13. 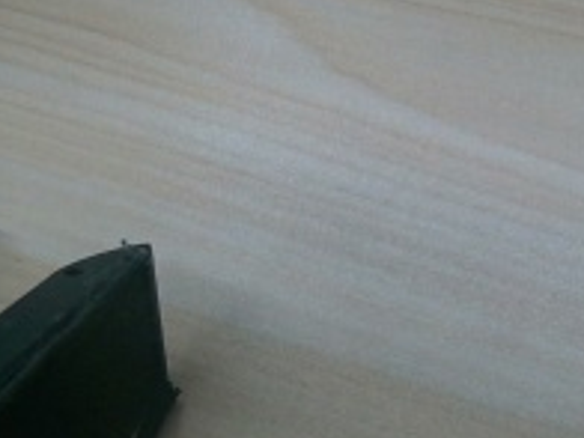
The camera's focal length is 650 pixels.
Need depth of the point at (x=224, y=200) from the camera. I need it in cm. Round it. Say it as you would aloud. twelve centimetres
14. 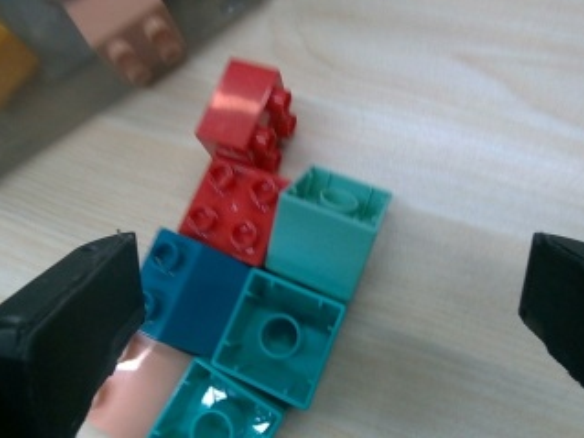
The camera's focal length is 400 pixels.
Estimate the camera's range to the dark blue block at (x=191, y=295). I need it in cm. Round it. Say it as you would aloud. twelve centimetres
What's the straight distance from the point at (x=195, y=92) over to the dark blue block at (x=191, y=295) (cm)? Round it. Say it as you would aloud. ten centimetres
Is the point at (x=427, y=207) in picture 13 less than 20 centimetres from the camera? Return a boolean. true
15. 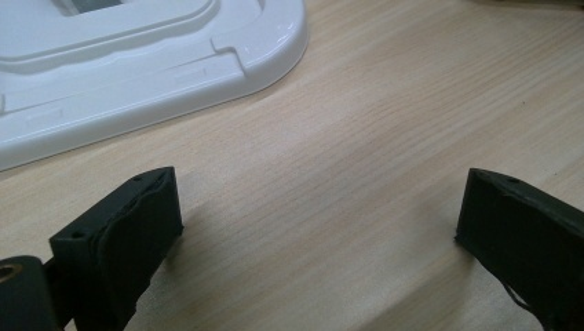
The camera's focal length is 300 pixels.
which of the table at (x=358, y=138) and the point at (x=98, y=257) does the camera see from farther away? the table at (x=358, y=138)
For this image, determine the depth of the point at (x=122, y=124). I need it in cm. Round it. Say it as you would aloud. eleven centimetres
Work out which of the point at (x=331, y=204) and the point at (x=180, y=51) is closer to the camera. the point at (x=331, y=204)
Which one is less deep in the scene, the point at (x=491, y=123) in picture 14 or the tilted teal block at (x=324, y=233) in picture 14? the tilted teal block at (x=324, y=233) in picture 14
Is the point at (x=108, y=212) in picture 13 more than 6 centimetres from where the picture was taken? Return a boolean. true
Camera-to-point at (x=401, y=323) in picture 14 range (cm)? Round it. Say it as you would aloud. fourteen centimetres
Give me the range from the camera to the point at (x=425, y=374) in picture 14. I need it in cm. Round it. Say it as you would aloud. thirteen centimetres
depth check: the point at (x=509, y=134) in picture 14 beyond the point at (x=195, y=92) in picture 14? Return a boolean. false
